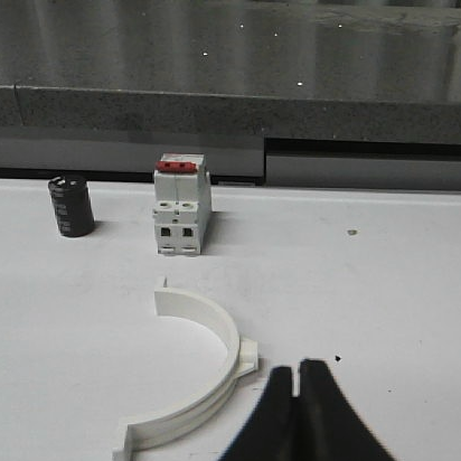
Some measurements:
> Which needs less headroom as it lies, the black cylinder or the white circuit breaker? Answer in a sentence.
The black cylinder is less tall.
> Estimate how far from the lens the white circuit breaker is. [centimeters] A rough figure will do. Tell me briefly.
Depth: 44 cm.
